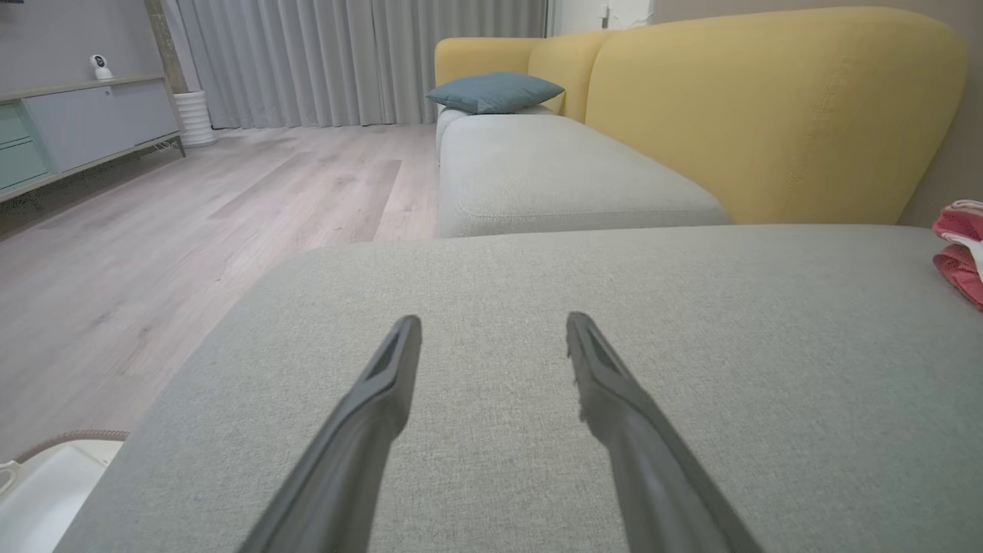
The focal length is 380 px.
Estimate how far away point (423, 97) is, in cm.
341.3
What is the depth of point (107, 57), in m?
2.150
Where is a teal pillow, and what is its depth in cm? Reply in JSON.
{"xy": [496, 93], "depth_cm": 160.1}
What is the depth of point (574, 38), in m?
1.754
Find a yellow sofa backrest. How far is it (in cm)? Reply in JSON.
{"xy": [789, 104], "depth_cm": 62.5}
